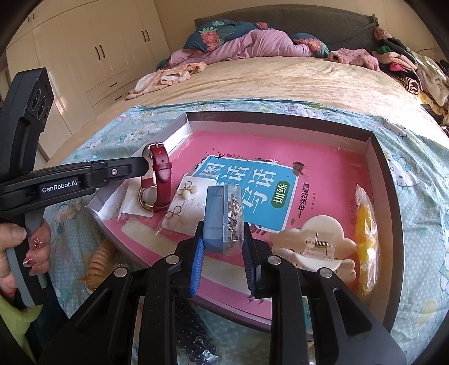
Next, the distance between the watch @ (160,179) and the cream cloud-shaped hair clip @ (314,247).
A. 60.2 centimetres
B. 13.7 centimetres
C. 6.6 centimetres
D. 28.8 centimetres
B
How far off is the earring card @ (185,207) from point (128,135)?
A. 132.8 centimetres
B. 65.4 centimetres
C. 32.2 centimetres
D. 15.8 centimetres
C
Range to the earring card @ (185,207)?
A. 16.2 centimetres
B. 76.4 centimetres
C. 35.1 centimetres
A
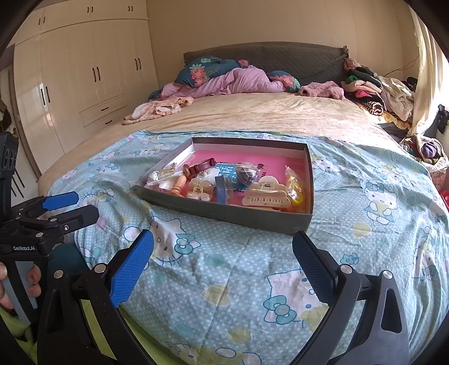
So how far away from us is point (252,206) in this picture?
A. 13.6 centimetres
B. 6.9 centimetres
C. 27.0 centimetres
C
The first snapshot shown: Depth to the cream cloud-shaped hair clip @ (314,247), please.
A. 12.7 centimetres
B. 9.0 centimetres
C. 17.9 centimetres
B
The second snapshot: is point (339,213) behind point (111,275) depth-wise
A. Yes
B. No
A
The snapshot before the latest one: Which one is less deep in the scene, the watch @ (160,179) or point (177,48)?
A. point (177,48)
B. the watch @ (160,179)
B
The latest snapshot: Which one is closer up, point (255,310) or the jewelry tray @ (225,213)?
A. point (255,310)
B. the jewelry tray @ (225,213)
A
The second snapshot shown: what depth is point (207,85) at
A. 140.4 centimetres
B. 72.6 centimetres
A
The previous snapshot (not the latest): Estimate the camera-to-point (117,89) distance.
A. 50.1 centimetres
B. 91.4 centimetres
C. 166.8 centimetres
C
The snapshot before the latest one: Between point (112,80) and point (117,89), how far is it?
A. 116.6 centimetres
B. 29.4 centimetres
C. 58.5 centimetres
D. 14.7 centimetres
D
